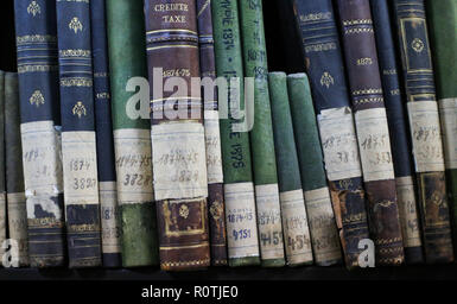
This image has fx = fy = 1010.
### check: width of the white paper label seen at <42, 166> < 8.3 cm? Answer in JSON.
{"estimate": true}

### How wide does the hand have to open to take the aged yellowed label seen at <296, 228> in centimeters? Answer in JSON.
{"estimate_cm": 2.7}

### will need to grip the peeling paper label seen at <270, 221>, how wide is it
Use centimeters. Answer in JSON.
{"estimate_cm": 2.6}

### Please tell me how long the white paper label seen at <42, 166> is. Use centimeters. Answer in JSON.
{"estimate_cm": 10.1}

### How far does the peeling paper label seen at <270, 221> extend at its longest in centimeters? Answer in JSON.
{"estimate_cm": 8.4}

